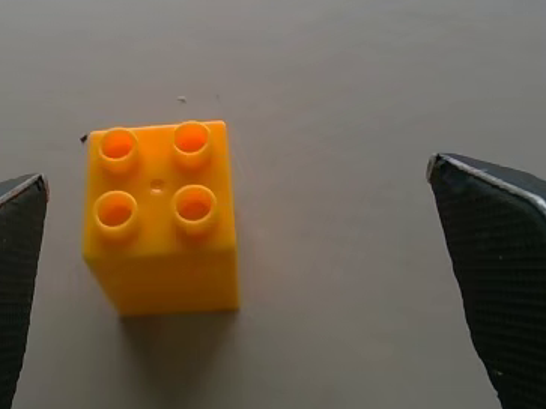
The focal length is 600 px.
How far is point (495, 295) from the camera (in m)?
0.081
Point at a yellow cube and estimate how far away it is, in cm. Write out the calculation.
Pixel: (160, 217)
Edge pixels: (84, 224), (233, 214)
Span in the image = √((233 - 84)² + (224 - 214)²) = 149 px
Actual span ≈ 3.1 cm
Distance = focal length · actual span / span in the image = 600 · 3.1 / 149 = 12.5 cm
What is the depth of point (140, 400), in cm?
14.0
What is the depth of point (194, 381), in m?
0.142
